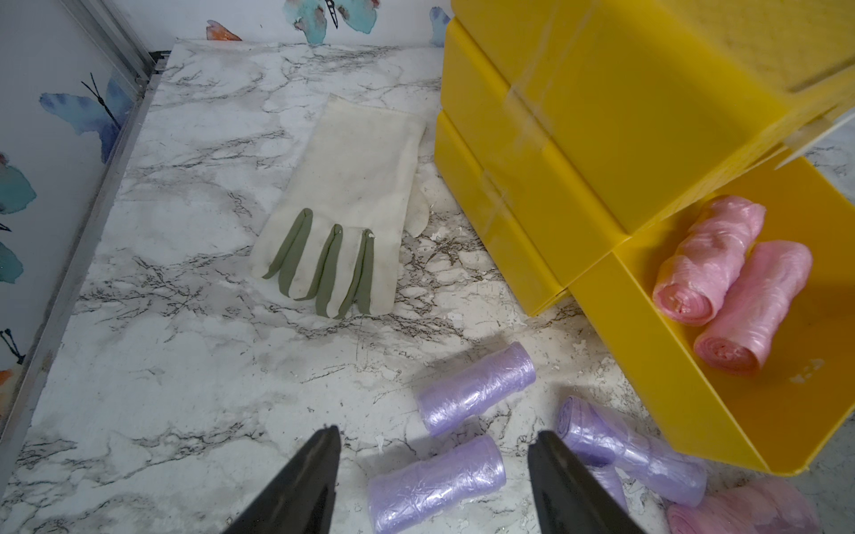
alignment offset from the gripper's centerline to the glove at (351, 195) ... left: 89mm / up: 10mm
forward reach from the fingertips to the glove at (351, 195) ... 270mm
